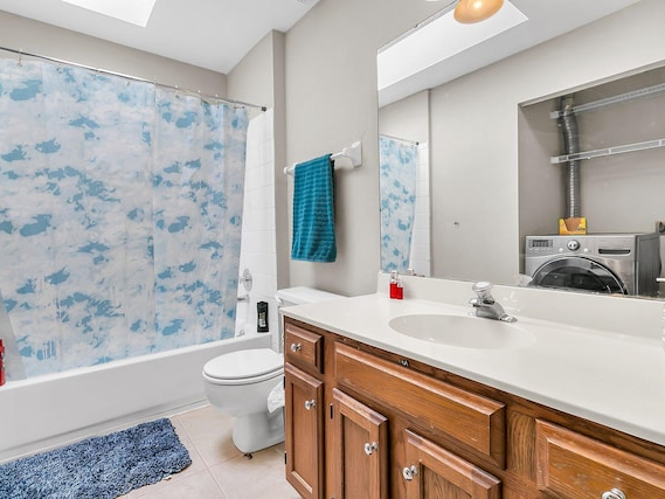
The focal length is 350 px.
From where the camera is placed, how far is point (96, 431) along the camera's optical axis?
198 centimetres

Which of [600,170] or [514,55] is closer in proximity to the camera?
[600,170]

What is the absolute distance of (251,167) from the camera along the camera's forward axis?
2.75 meters

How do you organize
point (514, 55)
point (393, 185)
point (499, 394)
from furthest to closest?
point (393, 185) → point (514, 55) → point (499, 394)

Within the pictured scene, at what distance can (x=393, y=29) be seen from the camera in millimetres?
1640

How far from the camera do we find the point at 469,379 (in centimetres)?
76

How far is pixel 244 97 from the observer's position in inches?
111

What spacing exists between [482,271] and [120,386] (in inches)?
79.1

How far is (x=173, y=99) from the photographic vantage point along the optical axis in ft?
7.26

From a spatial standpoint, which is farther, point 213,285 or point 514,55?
point 213,285

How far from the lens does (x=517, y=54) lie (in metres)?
1.21

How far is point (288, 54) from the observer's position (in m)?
2.42

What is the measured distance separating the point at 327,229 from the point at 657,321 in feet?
4.70

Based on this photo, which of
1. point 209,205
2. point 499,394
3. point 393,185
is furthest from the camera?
point 209,205

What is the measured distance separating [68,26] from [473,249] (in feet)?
9.61

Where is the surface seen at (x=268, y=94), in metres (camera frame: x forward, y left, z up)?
(2.51, 0.46, 1.11)

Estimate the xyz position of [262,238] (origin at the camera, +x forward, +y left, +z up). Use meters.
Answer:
(2.66, 0.52, 0.08)

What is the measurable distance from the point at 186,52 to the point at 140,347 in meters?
2.18

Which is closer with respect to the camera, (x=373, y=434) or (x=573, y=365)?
(x=573, y=365)

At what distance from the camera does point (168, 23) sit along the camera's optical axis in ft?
7.73

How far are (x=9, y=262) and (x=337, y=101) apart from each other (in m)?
1.87

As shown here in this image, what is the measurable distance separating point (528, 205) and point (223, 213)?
187cm

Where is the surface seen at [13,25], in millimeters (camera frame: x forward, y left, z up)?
(2262, 2005, 1413)
